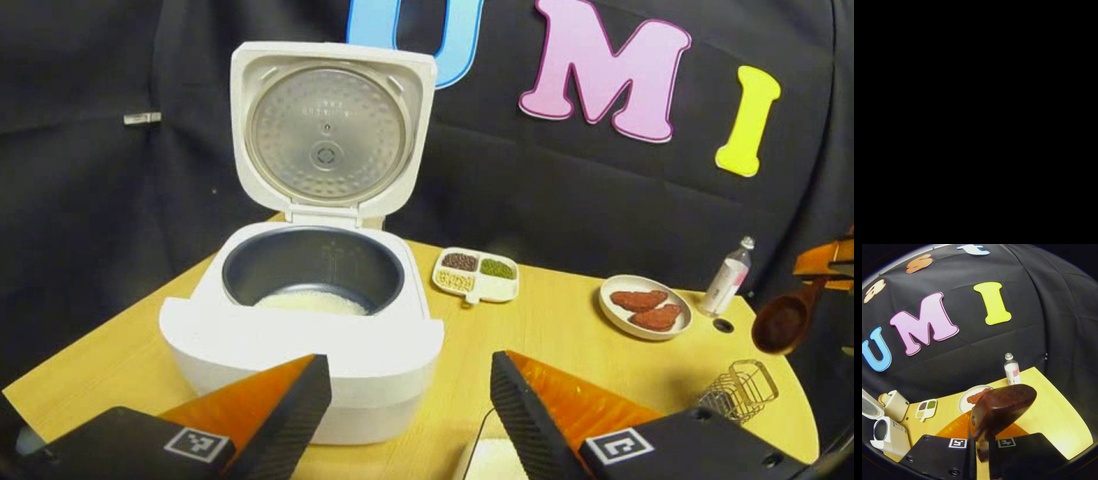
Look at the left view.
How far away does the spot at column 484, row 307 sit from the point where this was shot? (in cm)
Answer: roughly 61.2 cm
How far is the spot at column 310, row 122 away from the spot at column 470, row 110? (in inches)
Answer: roughly 16.0 in
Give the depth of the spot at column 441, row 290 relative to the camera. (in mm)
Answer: roughly 643 mm
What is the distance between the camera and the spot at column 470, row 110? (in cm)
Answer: roughly 70.3 cm
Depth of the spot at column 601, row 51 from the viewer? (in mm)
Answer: roughly 592 mm
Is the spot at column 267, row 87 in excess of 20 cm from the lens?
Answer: yes
